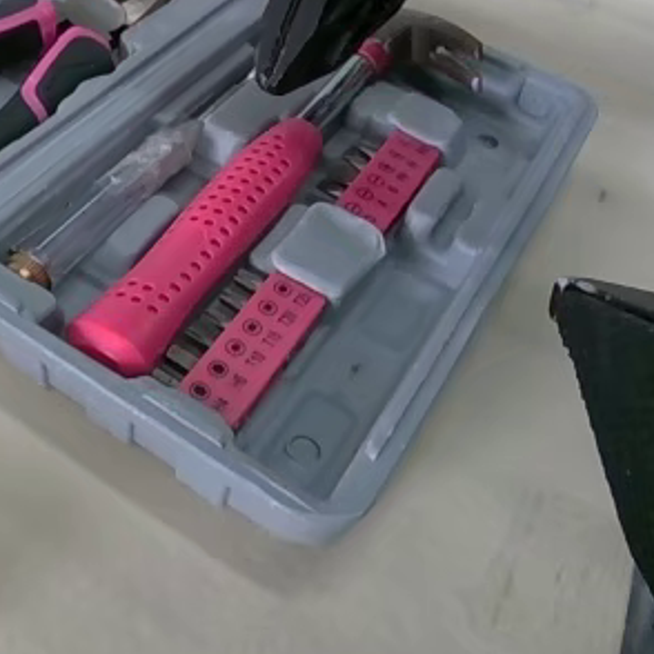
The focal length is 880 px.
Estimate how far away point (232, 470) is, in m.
0.181
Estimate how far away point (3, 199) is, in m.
0.232
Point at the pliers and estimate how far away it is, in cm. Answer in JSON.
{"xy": [67, 38], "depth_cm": 28.3}
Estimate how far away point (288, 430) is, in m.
0.204
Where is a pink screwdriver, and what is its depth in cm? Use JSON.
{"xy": [141, 314], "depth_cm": 20.8}
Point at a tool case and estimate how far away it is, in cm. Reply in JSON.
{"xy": [319, 448], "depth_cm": 20.2}
